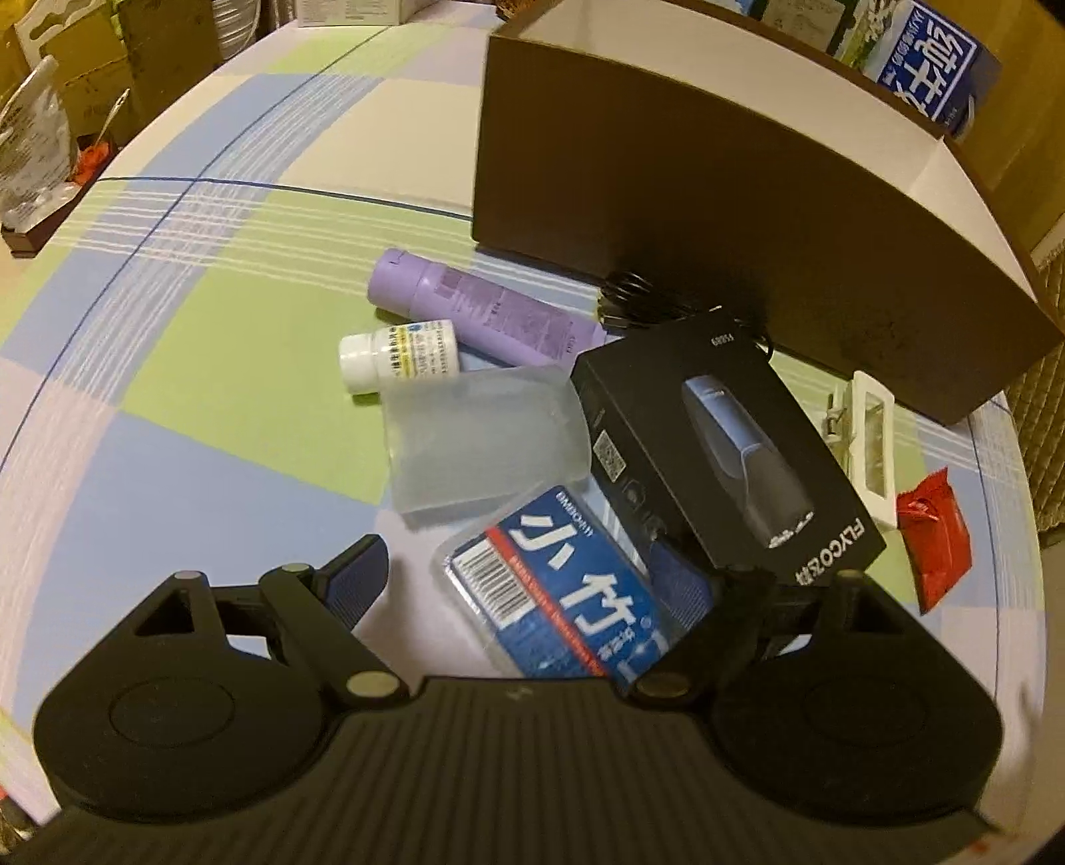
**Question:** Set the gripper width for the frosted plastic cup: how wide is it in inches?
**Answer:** Around 1.8 inches across.

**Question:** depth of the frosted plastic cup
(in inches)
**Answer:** I'd say 6.7 inches.

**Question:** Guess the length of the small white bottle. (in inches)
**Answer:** Around 1.7 inches, longest side.

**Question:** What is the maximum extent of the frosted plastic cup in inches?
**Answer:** 2.7 inches end to end.

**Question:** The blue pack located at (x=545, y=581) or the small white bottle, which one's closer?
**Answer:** I'd say the blue pack.

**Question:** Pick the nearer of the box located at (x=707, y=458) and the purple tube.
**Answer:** Closer: the box

